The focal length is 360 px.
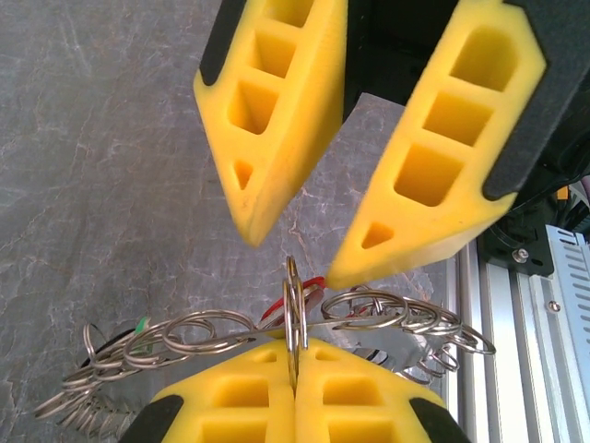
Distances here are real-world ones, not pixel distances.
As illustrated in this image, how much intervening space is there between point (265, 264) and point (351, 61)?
21.8 centimetres

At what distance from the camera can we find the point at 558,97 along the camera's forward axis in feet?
0.209

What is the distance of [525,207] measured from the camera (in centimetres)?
36.3

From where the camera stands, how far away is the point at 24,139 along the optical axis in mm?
339

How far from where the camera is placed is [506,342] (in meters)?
0.297

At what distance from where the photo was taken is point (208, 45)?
0.273 ft

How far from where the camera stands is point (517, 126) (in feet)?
0.215

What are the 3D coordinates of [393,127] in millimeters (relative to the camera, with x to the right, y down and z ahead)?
(123, -114, 435)

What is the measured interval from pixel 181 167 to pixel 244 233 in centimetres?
28.8

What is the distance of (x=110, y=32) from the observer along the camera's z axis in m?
0.460

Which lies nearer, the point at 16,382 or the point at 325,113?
the point at 325,113

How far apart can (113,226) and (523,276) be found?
371 mm

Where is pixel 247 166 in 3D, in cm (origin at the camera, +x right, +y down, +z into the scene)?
(-1.0, -1.2, 8.1)

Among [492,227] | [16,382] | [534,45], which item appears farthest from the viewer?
[492,227]

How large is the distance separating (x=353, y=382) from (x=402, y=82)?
0.321 feet

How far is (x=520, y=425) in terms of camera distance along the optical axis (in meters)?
0.261

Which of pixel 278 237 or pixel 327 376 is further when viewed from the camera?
pixel 278 237
